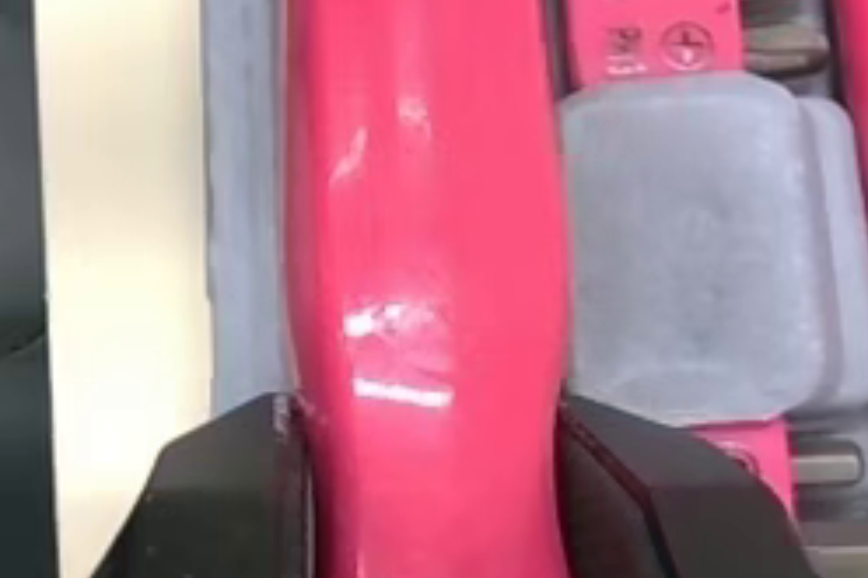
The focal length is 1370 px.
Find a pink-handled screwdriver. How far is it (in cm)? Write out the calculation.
Position in the image: (428, 296)
Endpoints: (310, 434), (555, 418)
Span in the image = √((555 − 310)² + (434 − 418)²) = 246 px
Actual span ≈ 1.6 cm
Depth = focal length × actual span / span in the image = 1370 × 1.6 / 246 = 8.9 cm
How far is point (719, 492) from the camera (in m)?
0.08
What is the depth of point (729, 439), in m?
0.12
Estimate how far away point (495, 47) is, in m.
0.10
